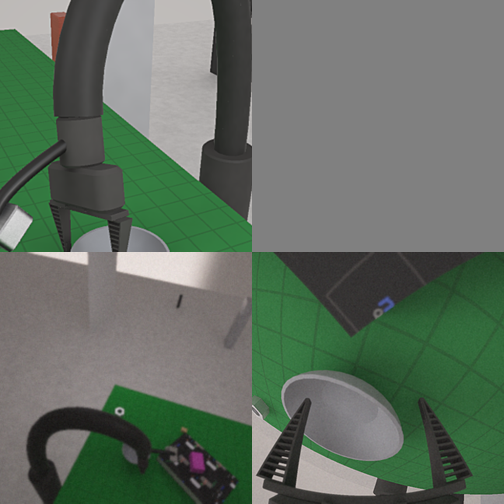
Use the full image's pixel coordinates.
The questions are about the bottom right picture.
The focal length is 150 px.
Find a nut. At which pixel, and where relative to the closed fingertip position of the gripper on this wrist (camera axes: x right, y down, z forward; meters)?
[258,407], offset (-0.188, 0.032, 0.075)

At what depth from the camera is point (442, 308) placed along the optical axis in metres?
0.07

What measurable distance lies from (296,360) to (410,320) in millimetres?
105

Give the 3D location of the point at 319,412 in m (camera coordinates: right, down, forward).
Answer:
(-0.062, 0.038, 0.145)

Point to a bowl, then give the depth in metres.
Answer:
(345, 415), 0.146 metres

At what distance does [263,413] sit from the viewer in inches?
7.50

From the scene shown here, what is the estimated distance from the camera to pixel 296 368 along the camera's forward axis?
129 millimetres

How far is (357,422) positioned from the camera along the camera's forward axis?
0.15 meters

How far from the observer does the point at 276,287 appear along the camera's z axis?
0.08 m

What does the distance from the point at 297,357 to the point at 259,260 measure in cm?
10.3

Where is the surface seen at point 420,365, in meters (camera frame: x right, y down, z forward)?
(0.030, -0.009, 0.100)

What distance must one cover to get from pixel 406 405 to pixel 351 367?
57 millimetres

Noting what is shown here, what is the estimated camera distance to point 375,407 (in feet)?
0.42

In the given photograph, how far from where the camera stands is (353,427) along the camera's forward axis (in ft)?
0.50

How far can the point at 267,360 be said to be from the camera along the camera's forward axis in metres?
0.13

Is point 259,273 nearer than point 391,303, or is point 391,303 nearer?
point 391,303
